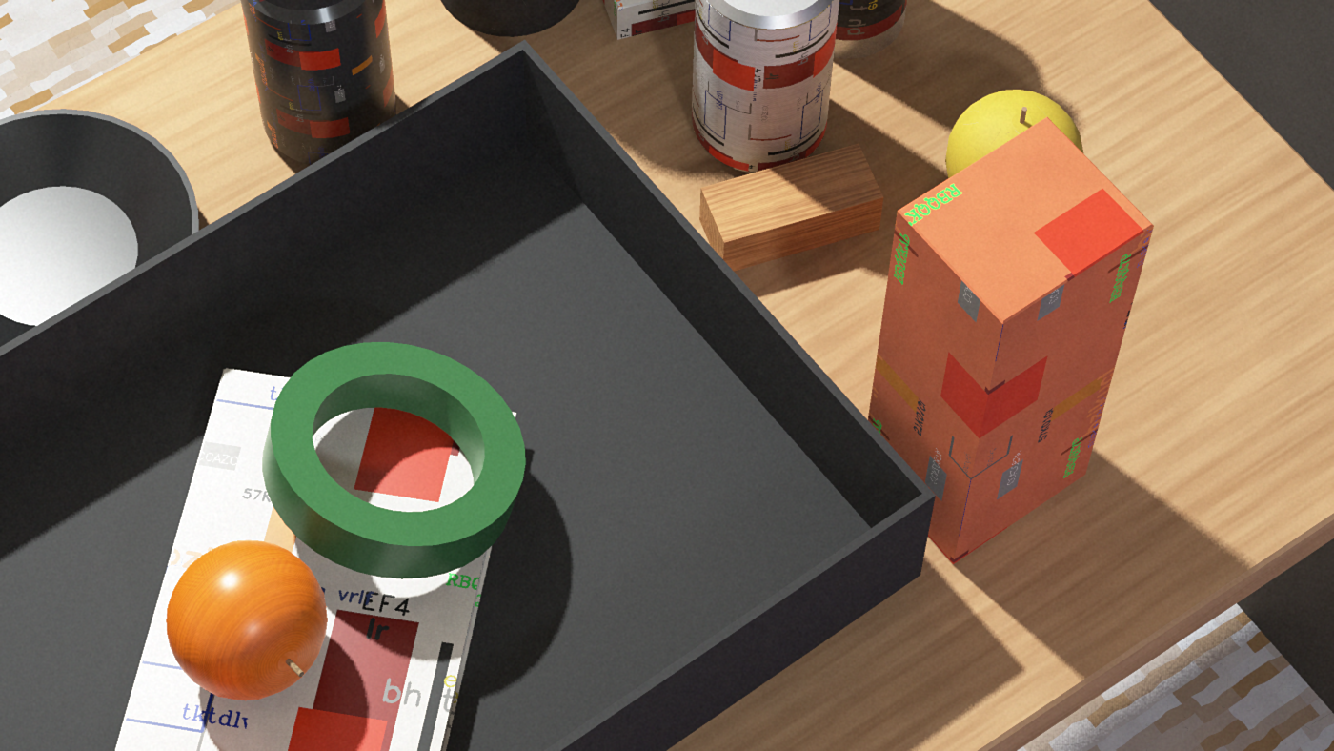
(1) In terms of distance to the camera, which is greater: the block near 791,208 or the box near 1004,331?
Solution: Of the block near 791,208 and the box near 1004,331, the camera is farther from the block.
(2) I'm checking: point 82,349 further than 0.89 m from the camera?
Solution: Yep
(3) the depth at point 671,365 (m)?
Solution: Measured from the camera, point 671,365 is 1.39 m away.
